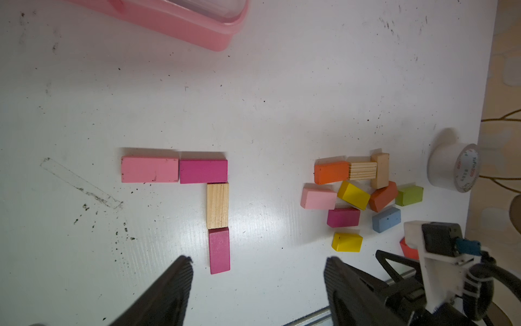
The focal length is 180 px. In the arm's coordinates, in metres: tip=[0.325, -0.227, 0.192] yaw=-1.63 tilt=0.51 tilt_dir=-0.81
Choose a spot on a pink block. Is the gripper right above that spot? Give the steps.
Pink block: at (142, 170)
Where the gripper would land: (217, 189)
Offset right in the picture: about -0.086 m
Offset up in the picture: about 0.029 m
Picture right, in the arm's axes = (cos(yaw), sin(yaw)) = (cos(-1.63), sin(-1.63)) = (-0.059, -0.998)
Picture up, in the arm's axes = (-sin(yaw), cos(yaw)) = (0.998, -0.059)
Move = offset right * picture right + offset up * picture up = -0.086 * (-0.059, -0.998) + 0.029 * (0.998, -0.059) = (0.034, 0.084) m
New position = tip + move = (0.325, -0.227) + (0.034, 0.084) = (0.359, -0.143) m
Distance to move = sqrt(0.034^2 + 0.084^2) = 0.091 m
Lined up (within 0.02 m)? 0.091 >= 0.02, so no
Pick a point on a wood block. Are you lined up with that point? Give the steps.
Wood block: at (218, 190)
Where the gripper would land: (217, 189)
Offset right in the picture: about 0.001 m
Offset up in the picture: about -0.002 m
Picture right, in the arm's axes = (cos(yaw), sin(yaw)) = (cos(-1.63), sin(-1.63)) = (-0.059, -0.998)
Picture up, in the arm's axes = (-sin(yaw), cos(yaw)) = (0.998, -0.059)
Move = offset right * picture right + offset up * picture up = 0.001 * (-0.059, -0.998) + (-0.002) * (0.998, -0.059) = (-0.002, -0.001) m
New position = tip + move = (0.325, -0.227) + (-0.002, -0.001) = (0.323, -0.228) m
Distance to move = sqrt((-0.002)^2 + (-0.001)^2) = 0.002 m
Lined up (within 0.02 m)? 0.002 < 0.02, so yes
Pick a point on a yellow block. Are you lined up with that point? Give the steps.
Yellow block: at (351, 194)
Where the gripper would land: (217, 189)
Offset right in the picture: about 0.230 m
Offset up in the picture: about -0.025 m
Picture right, in the arm's axes = (cos(yaw), sin(yaw)) = (cos(-1.63), sin(-1.63)) = (-0.059, -0.998)
Picture up, in the arm's axes = (-sin(yaw), cos(yaw)) = (0.998, -0.059)
Move = offset right * picture right + offset up * picture up = 0.230 * (-0.059, -0.998) + (-0.025) * (0.998, -0.059) = (-0.039, -0.228) m
New position = tip + move = (0.325, -0.227) + (-0.039, -0.228) = (0.286, -0.455) m
Distance to move = sqrt((-0.039)^2 + (-0.228)^2) = 0.231 m
Lined up (within 0.02 m)? 0.231 >= 0.02, so no
